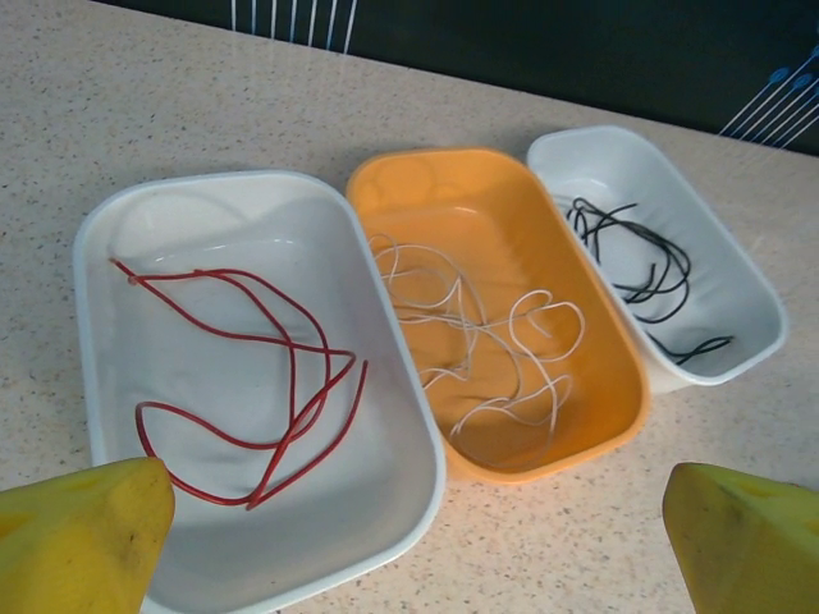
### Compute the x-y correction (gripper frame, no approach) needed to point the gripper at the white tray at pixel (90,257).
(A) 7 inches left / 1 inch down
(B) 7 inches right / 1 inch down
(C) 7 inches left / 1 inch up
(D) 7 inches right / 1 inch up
A

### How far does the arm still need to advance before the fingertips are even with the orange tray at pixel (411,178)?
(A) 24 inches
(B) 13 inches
B

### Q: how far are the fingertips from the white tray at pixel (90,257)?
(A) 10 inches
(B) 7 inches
A

